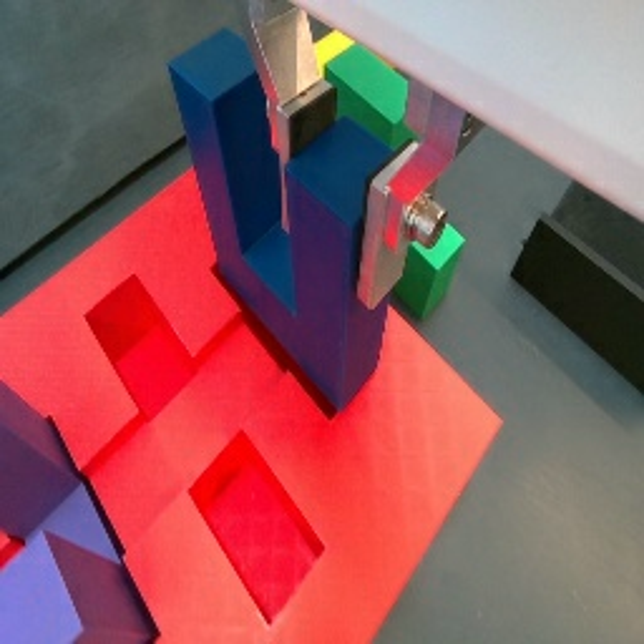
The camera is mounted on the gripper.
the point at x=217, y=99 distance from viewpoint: 6.1 in.
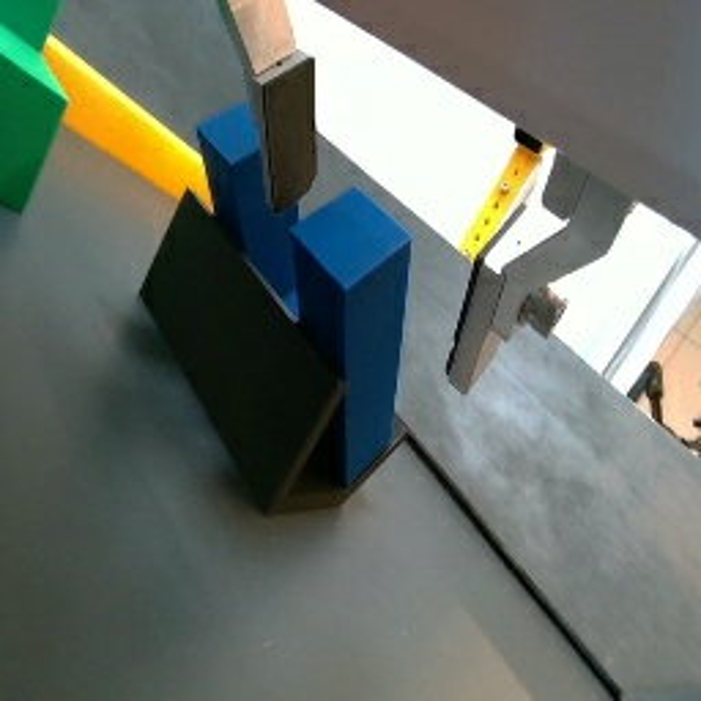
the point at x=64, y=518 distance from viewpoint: 4.1 in.
